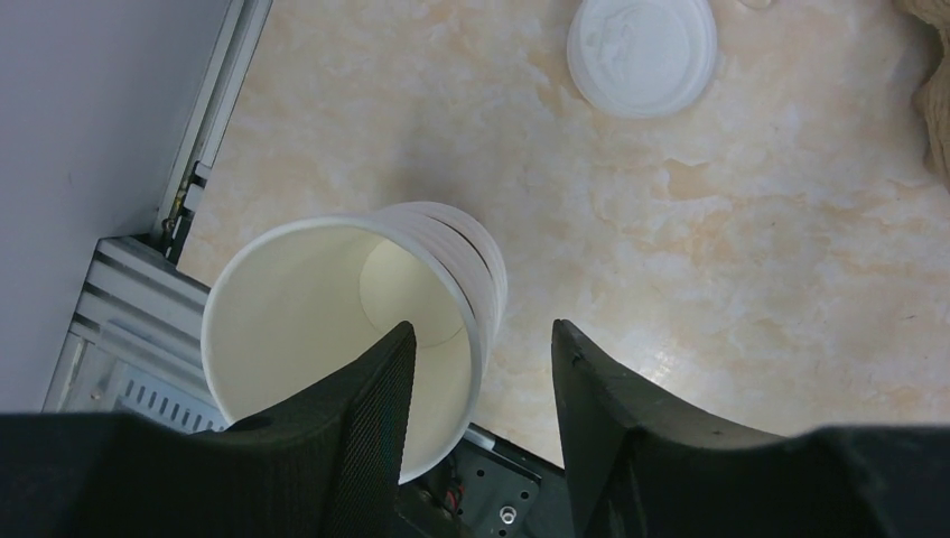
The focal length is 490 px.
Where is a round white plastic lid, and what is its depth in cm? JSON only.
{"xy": [641, 42], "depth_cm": 30.9}
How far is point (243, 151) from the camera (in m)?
0.37
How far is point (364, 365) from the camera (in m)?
0.10
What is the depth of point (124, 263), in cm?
39.4
